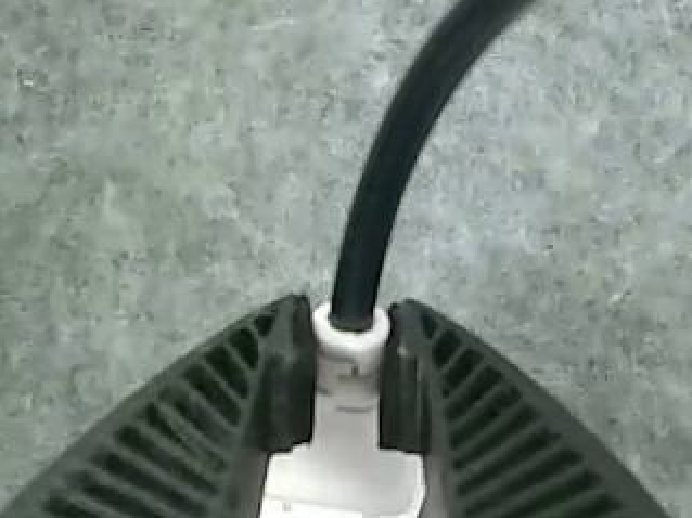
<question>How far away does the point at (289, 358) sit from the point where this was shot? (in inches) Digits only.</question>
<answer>4.8</answer>
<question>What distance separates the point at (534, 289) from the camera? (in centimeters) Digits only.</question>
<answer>18.4</answer>
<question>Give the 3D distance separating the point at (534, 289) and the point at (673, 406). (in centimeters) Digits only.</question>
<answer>3.3</answer>
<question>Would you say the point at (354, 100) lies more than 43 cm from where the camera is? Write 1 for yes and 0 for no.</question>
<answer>0</answer>
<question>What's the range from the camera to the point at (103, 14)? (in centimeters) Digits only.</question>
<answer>20.4</answer>
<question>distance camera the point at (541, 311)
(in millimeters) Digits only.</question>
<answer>183</answer>
